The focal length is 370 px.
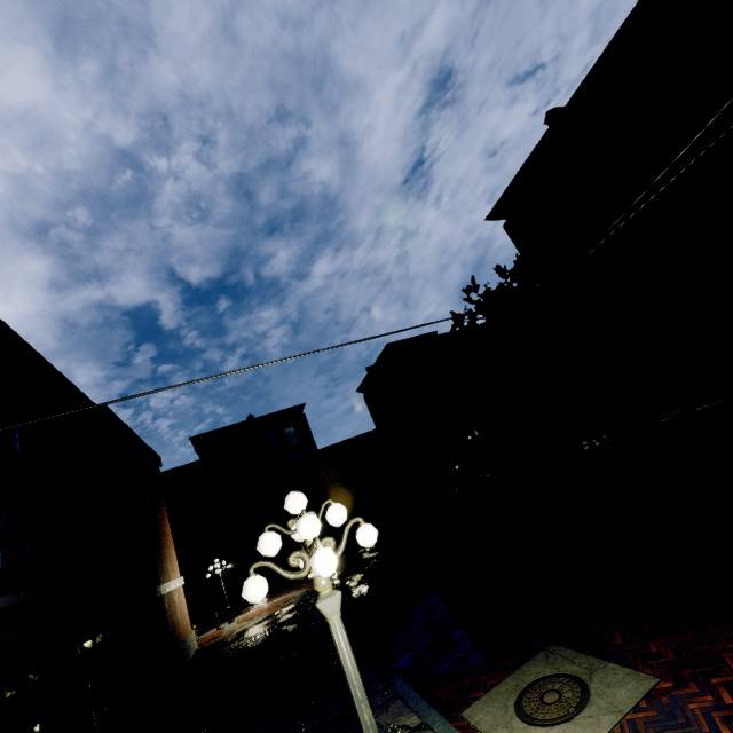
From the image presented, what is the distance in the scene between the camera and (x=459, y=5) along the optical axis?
75.8 m

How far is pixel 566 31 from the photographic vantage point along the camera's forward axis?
6925 cm

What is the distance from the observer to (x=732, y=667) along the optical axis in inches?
175

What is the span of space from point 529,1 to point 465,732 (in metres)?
103

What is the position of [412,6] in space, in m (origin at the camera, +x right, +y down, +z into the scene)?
(10.09, -78.32, 79.69)

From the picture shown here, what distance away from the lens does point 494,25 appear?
74.9 meters

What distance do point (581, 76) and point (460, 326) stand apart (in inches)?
3373

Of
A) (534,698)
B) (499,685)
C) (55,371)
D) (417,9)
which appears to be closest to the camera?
(534,698)

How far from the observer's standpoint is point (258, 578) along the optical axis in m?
3.64

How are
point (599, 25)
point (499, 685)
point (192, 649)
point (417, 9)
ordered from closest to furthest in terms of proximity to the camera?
point (499, 685), point (192, 649), point (599, 25), point (417, 9)

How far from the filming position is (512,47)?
7544 cm

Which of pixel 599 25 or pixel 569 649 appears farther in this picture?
pixel 599 25

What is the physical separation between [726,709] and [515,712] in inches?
97.5

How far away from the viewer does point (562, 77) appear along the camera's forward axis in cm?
7325

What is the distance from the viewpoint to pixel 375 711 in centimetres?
648

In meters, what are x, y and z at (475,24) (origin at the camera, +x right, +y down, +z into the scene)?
(22.81, -71.30, 76.44)

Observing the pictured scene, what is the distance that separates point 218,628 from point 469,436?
1953 cm

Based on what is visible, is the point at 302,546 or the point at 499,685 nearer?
the point at 302,546

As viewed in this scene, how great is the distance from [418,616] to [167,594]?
12.7m

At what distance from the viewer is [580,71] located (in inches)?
2803

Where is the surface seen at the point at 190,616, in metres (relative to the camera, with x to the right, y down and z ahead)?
(-13.66, 19.44, 28.47)

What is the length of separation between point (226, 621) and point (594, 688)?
26112 mm

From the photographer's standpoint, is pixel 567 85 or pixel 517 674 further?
pixel 567 85
